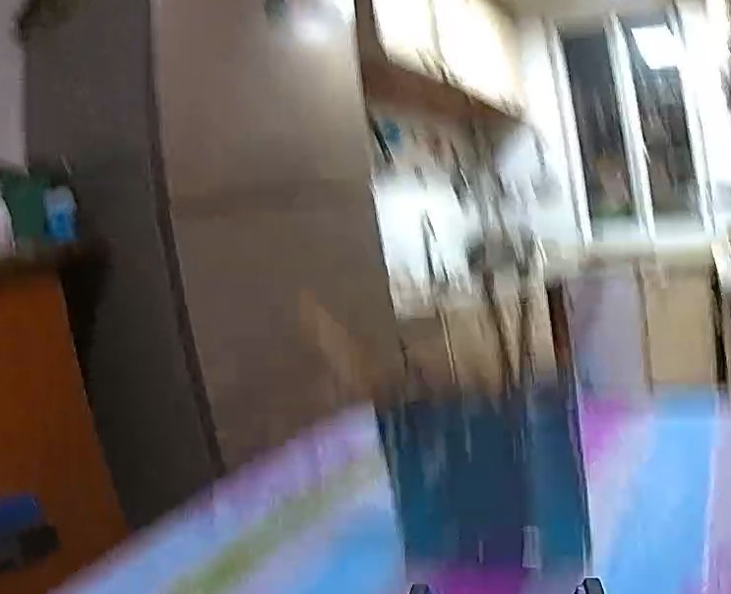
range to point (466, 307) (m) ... 1.92
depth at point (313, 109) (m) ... 1.23
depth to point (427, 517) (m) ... 0.40
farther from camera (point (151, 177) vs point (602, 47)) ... point (602, 47)
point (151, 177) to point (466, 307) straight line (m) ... 1.20
